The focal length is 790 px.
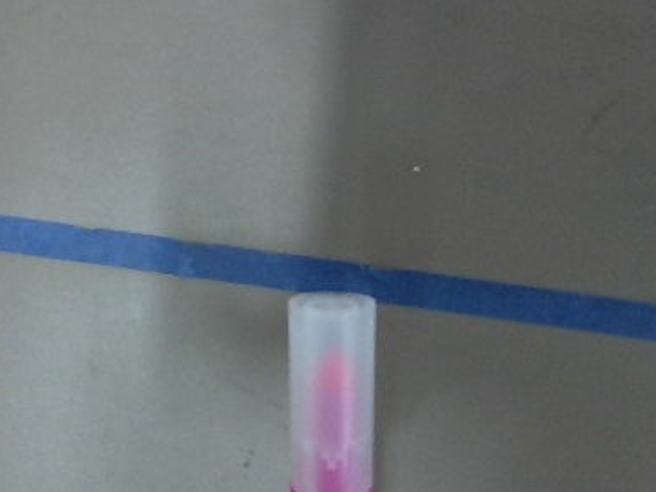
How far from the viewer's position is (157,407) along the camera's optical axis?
231 mm

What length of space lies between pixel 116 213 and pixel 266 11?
69 millimetres

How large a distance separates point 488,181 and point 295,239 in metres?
0.06

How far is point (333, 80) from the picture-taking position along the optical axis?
216 mm

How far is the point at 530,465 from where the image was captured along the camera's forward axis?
232mm

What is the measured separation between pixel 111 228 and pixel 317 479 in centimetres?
10.6

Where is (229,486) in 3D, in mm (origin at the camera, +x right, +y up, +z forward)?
(-30, -73, 235)

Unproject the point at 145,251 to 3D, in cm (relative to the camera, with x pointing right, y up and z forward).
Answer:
(-5.2, -0.1, 22.4)

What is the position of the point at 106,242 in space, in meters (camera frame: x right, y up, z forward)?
(-0.064, 0.001, 0.223)

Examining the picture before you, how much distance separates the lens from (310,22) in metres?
0.21

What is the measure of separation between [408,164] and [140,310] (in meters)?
0.09

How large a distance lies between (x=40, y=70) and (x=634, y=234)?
6.65 inches

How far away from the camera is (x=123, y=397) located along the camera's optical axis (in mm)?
230

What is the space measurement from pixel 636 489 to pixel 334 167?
0.420ft

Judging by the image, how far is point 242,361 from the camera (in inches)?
9.01

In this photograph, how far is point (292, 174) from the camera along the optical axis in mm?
220

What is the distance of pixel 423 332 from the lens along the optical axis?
226 millimetres

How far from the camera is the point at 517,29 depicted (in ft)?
0.70
